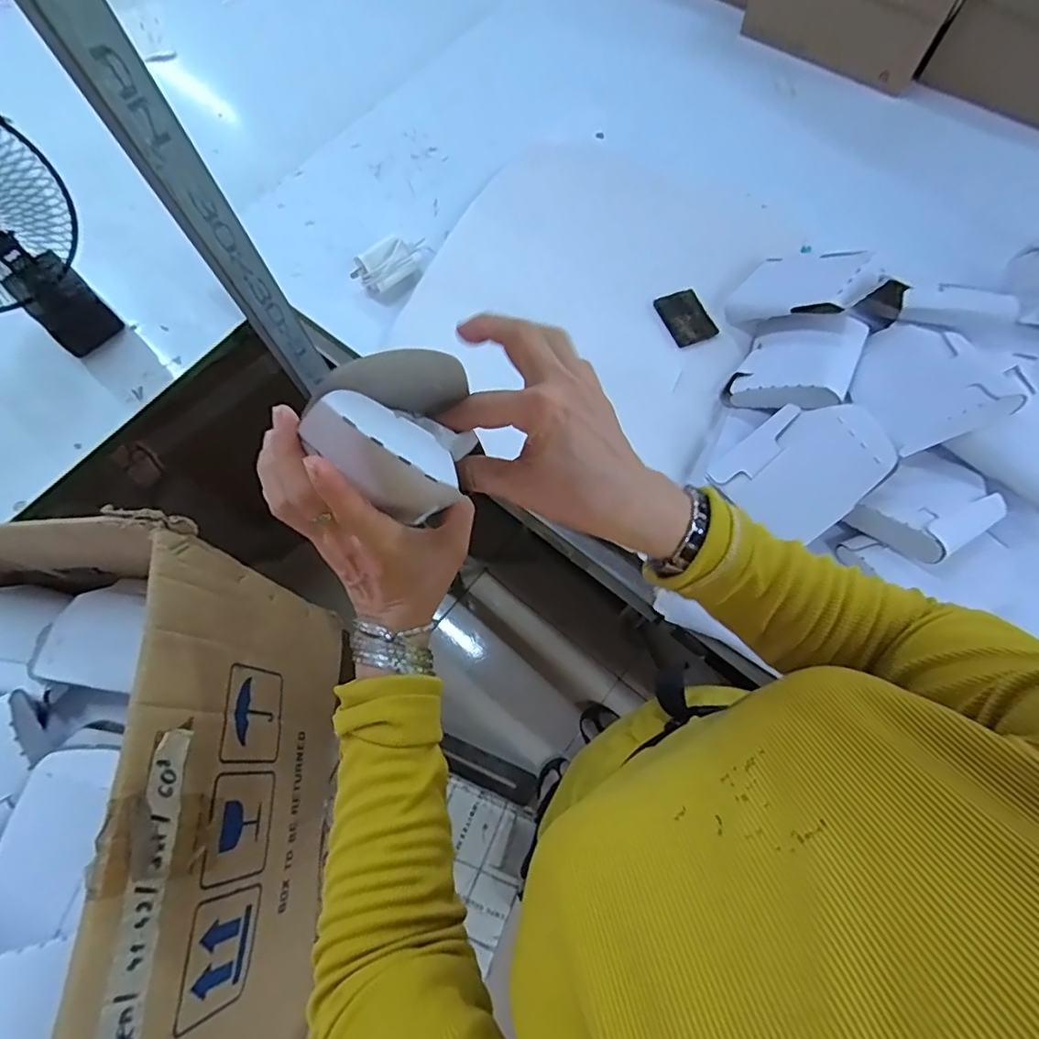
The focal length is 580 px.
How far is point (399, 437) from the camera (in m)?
0.281
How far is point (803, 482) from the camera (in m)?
0.548
